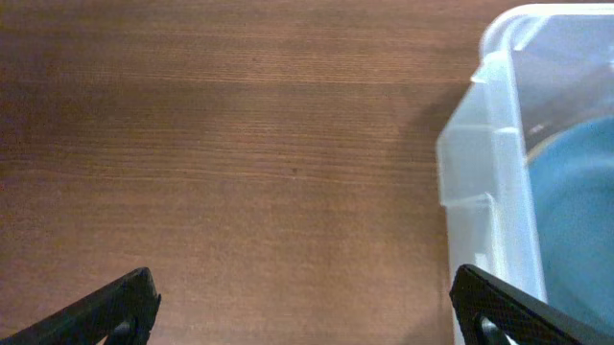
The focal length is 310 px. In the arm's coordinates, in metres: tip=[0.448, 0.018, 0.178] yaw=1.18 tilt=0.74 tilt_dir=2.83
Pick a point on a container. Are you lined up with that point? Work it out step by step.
Container: at (542, 86)
Going straight down, the gripper lands at: (320, 271)
Error right in the picture: about 0.164 m
Error up in the picture: about 0.131 m
Picture right, in the arm's axes = (cos(yaw), sin(yaw)) = (cos(1.18), sin(1.18)) = (0.381, 0.925)
Picture up, in the arm's axes = (-sin(yaw), cos(yaw)) = (-0.925, 0.381)
Move = error right * picture right + error up * picture up = 0.164 * (0.381, 0.925) + 0.131 * (-0.925, 0.381) = (-0.059, 0.202) m
Target = tip + move = (0.448, 0.018) + (-0.059, 0.202) = (0.389, 0.220) m
Distance to move = sqrt((-0.059)^2 + 0.202^2) = 0.210 m
Lined up (within 0.02 m)? 0.210 >= 0.02, so no
